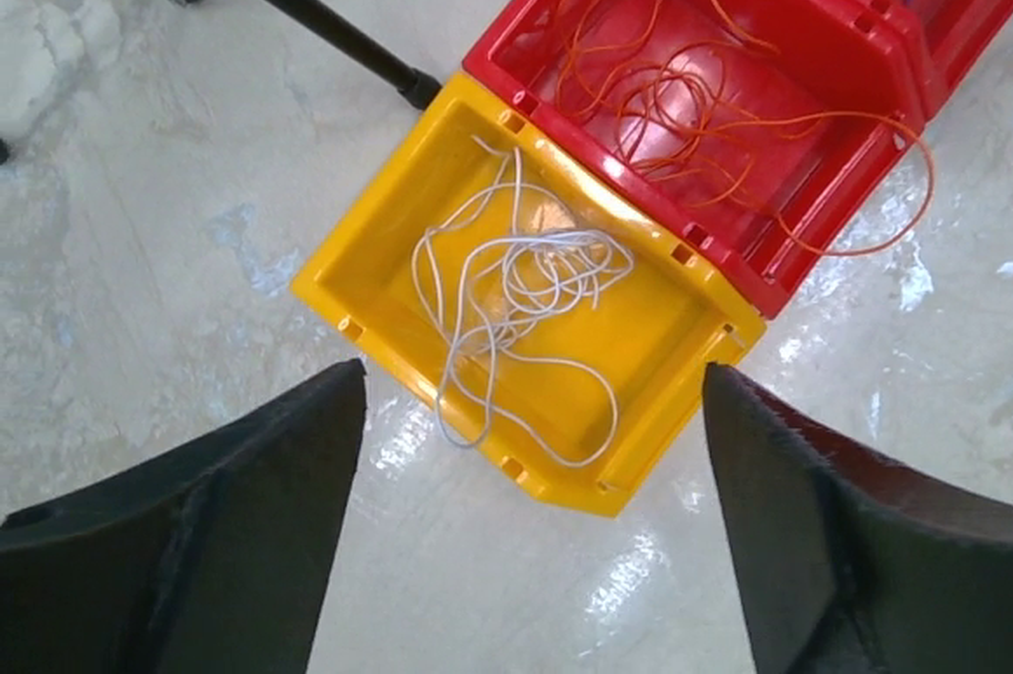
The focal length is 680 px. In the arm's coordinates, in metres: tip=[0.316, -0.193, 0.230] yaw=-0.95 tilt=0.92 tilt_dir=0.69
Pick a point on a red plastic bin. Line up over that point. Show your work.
Red plastic bin: at (843, 63)
Where the gripper would land: (587, 336)
Error right in the image ≈ 0.118 m
Error up in the image ≈ 0.124 m
Image right, in the arm's axes = (cos(yaw), sin(yaw)) = (cos(-0.95), sin(-0.95)) = (0.582, -0.813)
Image up, in the arm's axes = (-sin(yaw), cos(yaw)) = (0.813, 0.582)
Move = error right × image right + error up × image up = 0.118 × (0.582, -0.813) + 0.124 × (0.813, 0.582) = (0.169, -0.024) m
Goal = tip + move = (0.316, -0.193) + (0.169, -0.024) = (0.485, -0.217) m
Distance to move = √(0.169² + (-0.024)²) = 0.171 m
Lined up to begin with (within 0.02 m)? 0.171 ≥ 0.02, so no
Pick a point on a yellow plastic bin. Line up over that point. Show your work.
Yellow plastic bin: at (668, 321)
Where the gripper would land: (587, 336)
Error right in the image ≈ 0.042 m
Error up in the image ≈ 0.008 m
Image right, in the arm's axes = (cos(yaw), sin(yaw)) = (cos(-0.95), sin(-0.95)) = (0.582, -0.813)
Image up, in the arm's axes = (-sin(yaw), cos(yaw)) = (0.813, 0.582)
Move = error right × image right + error up × image up = 0.042 × (0.582, -0.813) + 0.008 × (0.813, 0.582) = (0.031, -0.029) m
Goal = tip + move = (0.316, -0.193) + (0.031, -0.029) = (0.347, -0.222) m
Distance to move = √(0.031² + (-0.029)²) = 0.042 m
Lined up to begin with (within 0.02 m)? 0.042 ≥ 0.02, so no
